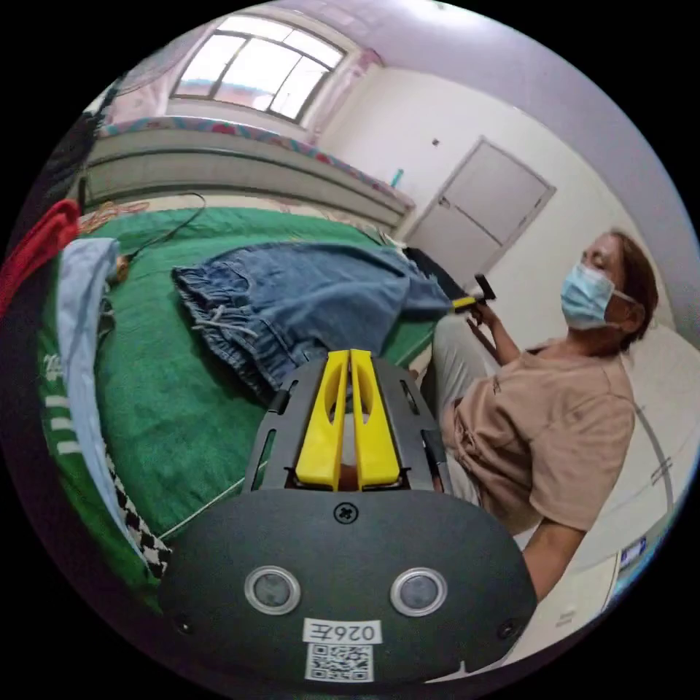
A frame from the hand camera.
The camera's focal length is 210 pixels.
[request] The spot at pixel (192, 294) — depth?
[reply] roughly 0.3 meters
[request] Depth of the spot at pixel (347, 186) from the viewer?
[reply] roughly 1.8 meters
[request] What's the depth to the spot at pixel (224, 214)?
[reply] roughly 0.6 meters
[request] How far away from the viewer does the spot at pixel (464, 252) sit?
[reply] roughly 2.6 meters
